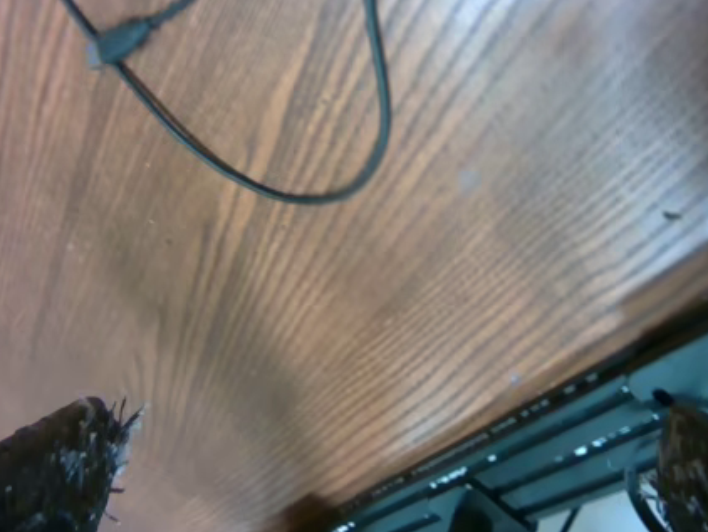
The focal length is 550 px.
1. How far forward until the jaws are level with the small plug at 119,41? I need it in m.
Looks like 0.208 m.
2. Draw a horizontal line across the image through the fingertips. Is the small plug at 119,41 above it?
Yes.
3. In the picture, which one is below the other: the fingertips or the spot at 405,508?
In the picture, the spot at 405,508 is below the fingertips.
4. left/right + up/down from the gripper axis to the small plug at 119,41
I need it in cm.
Move the gripper 13.8 cm to the left and 4.5 cm up.
